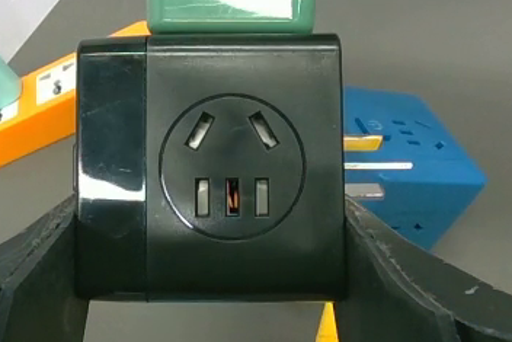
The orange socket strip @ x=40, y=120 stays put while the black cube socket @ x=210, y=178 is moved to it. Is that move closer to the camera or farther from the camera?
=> Farther
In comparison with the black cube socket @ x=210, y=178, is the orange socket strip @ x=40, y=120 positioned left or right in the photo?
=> Left
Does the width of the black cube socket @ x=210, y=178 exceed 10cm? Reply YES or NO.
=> NO
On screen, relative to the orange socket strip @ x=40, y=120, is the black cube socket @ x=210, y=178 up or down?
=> Down
